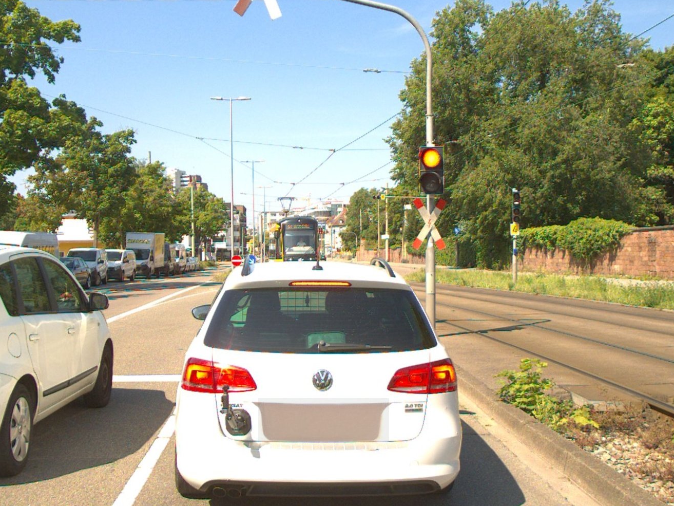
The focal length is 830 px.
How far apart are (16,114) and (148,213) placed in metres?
34.4

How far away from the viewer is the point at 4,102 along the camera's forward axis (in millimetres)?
32795

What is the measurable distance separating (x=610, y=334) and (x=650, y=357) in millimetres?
3013

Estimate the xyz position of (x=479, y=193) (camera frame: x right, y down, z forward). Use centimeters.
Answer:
(898, -356, 5283)

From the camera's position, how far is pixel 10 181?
33154mm

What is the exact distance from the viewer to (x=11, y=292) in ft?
19.0

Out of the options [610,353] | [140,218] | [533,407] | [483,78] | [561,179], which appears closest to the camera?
[533,407]

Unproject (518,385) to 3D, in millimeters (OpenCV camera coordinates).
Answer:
(1694, 1181, 7831)

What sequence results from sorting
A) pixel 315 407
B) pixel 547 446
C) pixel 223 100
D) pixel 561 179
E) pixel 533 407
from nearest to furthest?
1. pixel 315 407
2. pixel 547 446
3. pixel 533 407
4. pixel 223 100
5. pixel 561 179

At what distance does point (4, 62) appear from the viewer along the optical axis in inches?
1311

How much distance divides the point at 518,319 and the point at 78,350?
11.8 meters

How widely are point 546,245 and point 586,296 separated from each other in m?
23.8

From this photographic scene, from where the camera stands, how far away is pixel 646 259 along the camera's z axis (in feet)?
113

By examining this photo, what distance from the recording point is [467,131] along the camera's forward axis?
185ft

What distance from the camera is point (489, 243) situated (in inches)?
2159

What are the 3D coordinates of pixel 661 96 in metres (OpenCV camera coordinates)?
(29.77, -13.68, 77.23)

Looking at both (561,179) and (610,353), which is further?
(561,179)

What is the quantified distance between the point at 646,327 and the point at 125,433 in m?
11.0

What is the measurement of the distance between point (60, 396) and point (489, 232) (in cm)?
4933

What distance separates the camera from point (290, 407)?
442cm

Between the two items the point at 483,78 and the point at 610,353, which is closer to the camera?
the point at 610,353

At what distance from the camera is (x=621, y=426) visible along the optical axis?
24.5 feet

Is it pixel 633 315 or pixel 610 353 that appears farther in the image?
pixel 633 315
